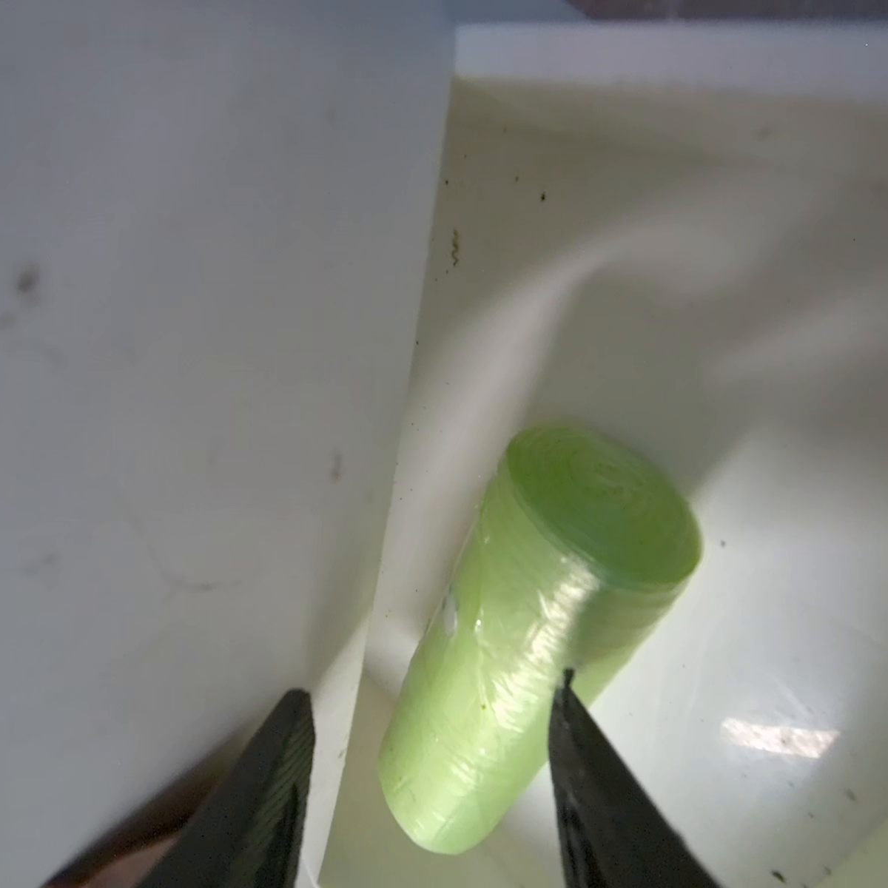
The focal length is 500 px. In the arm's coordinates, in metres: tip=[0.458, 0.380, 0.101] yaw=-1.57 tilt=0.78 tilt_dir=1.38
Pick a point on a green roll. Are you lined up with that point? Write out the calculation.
Green roll: at (524, 599)
Going straight down, the gripper lands at: (494, 664)
Error right in the image: about 0.004 m
Error up in the image: about 0.016 m
Image right, in the arm's axes = (cos(yaw), sin(yaw)) = (cos(-1.57), sin(-1.57)) = (0.001, -1.000)
Image up, in the arm's axes = (-sin(yaw), cos(yaw)) = (1.000, 0.001)
Move = error right * image right + error up * image up = 0.004 * (0.001, -1.000) + 0.016 * (1.000, 0.001) = (0.016, -0.004) m
New position = tip + move = (0.458, 0.380) + (0.016, -0.004) = (0.474, 0.376) m
Distance to move = sqrt(0.016^2 + (-0.004)^2) = 0.016 m
Lined up (within 0.02 m)? 0.016 < 0.02, so yes
